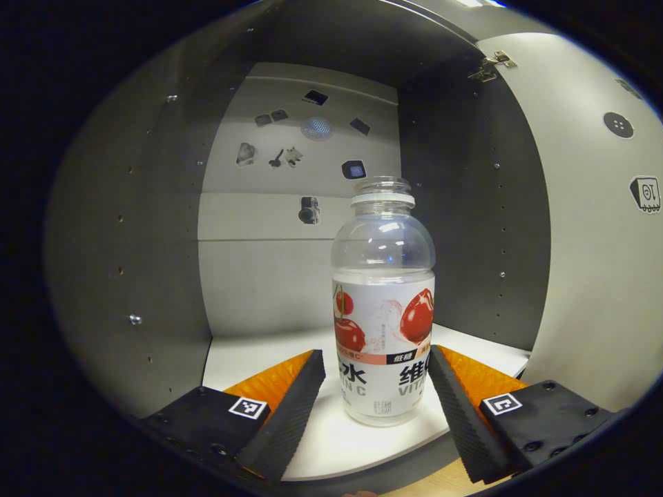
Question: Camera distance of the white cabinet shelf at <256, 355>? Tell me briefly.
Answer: The camera is 9.6 inches from the white cabinet shelf at <256, 355>.

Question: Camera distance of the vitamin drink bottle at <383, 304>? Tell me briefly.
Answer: The camera is 4.0 inches from the vitamin drink bottle at <383, 304>.

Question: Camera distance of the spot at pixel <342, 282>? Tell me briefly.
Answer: The camera is 4.4 inches from the spot at pixel <342, 282>.

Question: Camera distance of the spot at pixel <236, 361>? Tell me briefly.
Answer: The camera is 8.8 inches from the spot at pixel <236, 361>.

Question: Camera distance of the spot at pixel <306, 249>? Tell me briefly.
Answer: The camera is 13.4 inches from the spot at pixel <306, 249>.

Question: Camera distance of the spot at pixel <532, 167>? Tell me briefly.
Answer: The camera is 6.3 inches from the spot at pixel <532, 167>.

